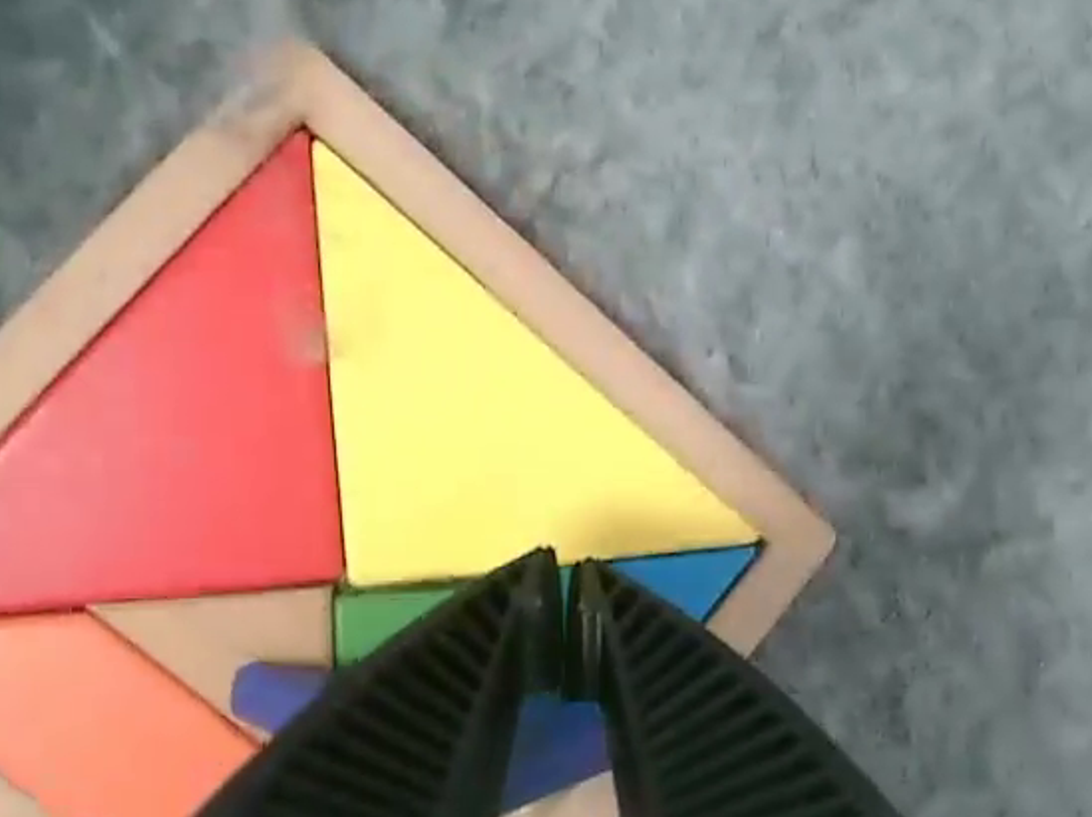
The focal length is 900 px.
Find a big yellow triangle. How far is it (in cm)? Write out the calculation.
Position in the image: (482, 454)
Edges: (346, 551), (537, 338)
Span in pixels = sqrt((537 - 346)**2 + (551 - 338)**2) = 286 px
Actual span ~ 4.6 cm
Distance = focal length * actual span / span in pixels = 900 * 4.6 / 286 = 14.5 cm
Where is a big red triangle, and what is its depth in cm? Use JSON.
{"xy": [168, 470], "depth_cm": 13.9}
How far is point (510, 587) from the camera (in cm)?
11.9
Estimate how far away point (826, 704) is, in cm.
17.3
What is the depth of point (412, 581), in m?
0.147
